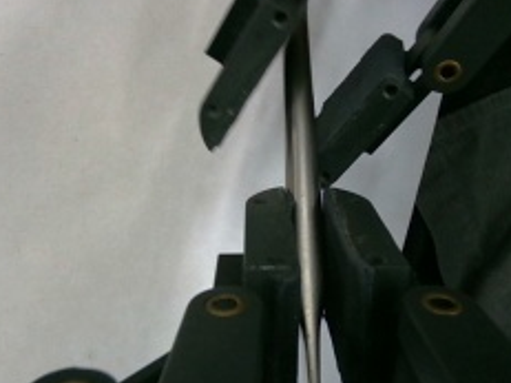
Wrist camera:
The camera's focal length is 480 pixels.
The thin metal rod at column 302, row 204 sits 9 cm from the camera.
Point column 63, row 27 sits 17 cm from the camera.
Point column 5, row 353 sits 15 cm from the camera.
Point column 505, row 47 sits 10 cm from the camera.
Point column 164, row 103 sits 17 cm from the camera.
